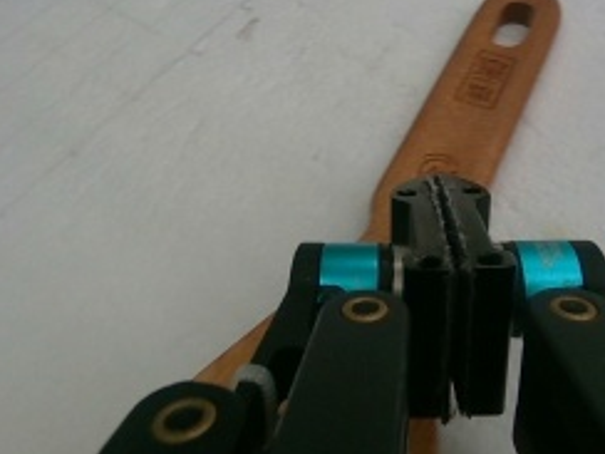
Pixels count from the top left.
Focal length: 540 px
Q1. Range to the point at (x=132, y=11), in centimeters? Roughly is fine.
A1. 19 centimeters

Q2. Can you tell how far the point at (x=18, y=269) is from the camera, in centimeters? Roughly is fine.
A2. 15 centimeters

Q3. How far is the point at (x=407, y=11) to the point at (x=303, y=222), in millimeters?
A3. 82 millimeters

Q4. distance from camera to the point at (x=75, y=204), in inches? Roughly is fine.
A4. 6 inches

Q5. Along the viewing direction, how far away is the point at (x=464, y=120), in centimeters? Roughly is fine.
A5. 13 centimeters

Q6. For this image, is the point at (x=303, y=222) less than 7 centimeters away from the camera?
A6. nope

